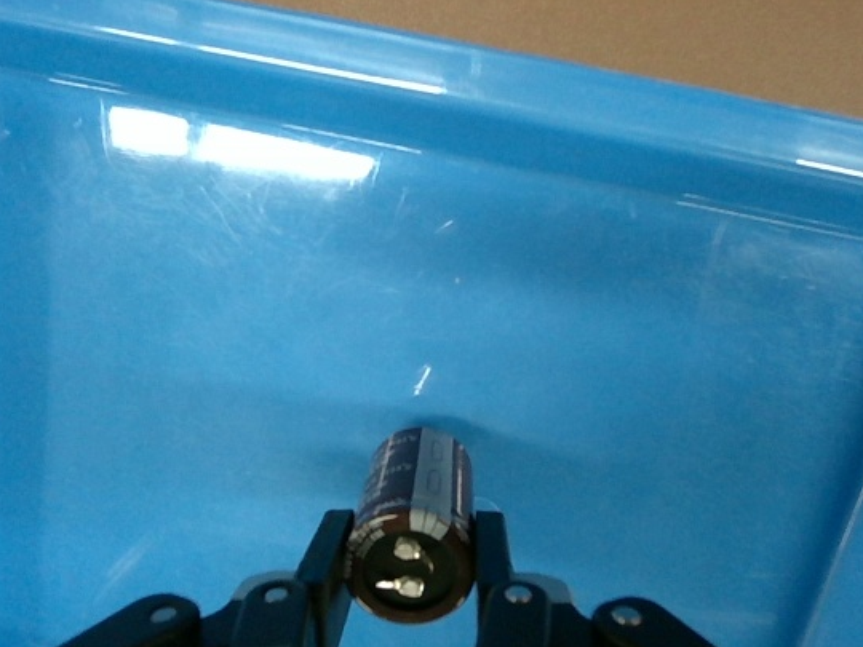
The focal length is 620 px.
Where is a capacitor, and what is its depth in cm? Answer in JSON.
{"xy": [413, 512], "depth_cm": 13.2}
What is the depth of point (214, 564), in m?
0.21
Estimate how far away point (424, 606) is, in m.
0.14
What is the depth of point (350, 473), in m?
0.20
